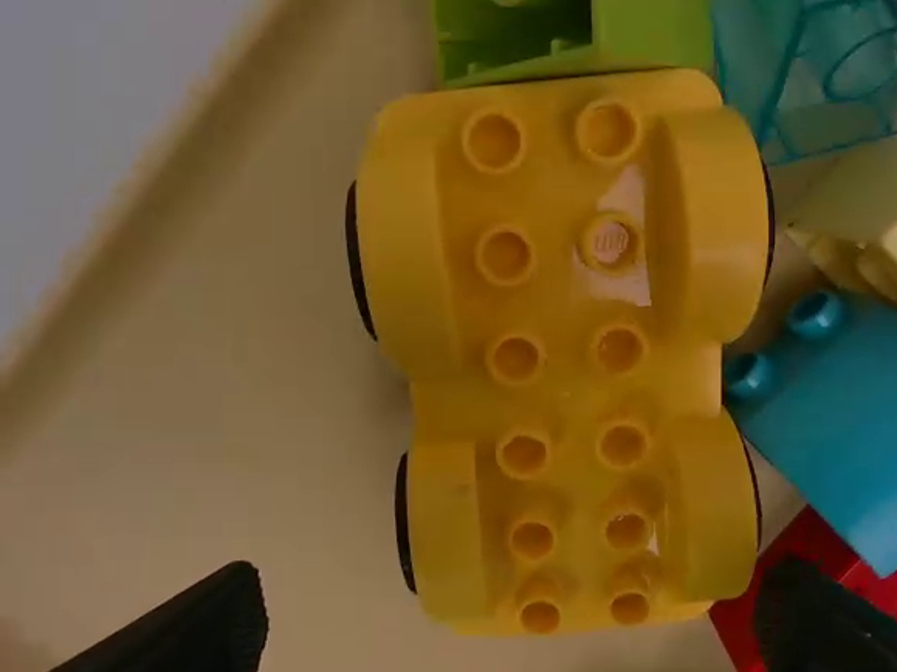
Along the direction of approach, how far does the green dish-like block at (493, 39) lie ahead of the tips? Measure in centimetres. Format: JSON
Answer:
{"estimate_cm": 3.3}
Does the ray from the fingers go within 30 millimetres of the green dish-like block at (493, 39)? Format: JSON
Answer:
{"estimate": false}
